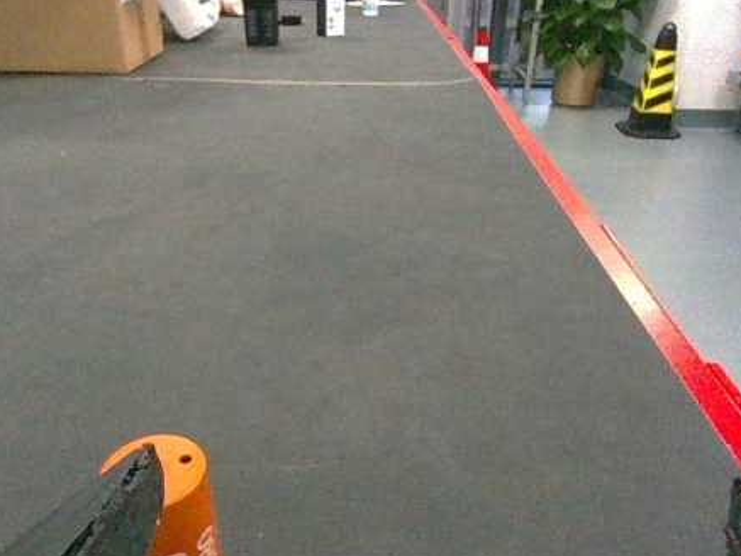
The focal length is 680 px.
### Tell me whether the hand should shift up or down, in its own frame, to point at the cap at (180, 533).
down

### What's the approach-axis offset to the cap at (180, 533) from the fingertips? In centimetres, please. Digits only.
12.0

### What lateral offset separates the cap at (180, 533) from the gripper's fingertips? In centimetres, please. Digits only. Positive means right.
-8.5

